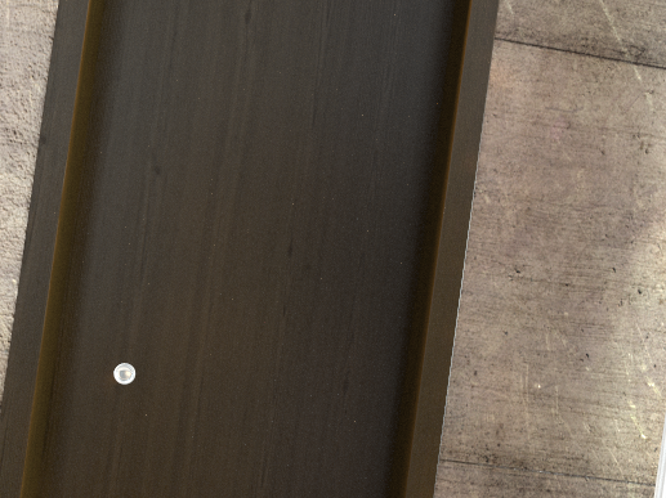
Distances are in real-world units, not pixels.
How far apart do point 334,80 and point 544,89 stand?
0.54m

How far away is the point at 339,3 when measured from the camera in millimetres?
2923

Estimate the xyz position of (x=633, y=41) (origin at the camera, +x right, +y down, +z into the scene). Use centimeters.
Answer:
(72, -50, 275)

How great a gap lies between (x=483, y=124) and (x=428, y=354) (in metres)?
0.56

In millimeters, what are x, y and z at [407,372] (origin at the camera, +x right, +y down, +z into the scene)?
(188, 311, 2854)

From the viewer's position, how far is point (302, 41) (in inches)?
115

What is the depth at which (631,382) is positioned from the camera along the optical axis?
2701mm

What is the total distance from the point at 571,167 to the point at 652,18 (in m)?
0.42

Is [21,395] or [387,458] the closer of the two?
[21,395]

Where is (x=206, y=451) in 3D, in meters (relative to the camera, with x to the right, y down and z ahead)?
(-0.31, 0.50, 2.83)

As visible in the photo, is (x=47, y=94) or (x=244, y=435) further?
(x=244, y=435)

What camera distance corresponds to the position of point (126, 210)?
9.34 ft

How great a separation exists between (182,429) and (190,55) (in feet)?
3.03

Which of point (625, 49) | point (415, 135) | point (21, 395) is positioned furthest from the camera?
point (415, 135)

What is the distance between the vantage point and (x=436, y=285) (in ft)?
8.75

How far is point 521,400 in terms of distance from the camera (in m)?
2.67

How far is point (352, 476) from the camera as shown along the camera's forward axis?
9.40 ft

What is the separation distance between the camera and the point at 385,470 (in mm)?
2872

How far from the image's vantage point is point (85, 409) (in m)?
2.81

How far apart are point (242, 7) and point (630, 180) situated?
3.44 feet

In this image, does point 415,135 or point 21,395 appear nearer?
point 21,395

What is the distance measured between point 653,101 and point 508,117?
0.36m

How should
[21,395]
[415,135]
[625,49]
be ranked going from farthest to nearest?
1. [415,135]
2. [625,49]
3. [21,395]
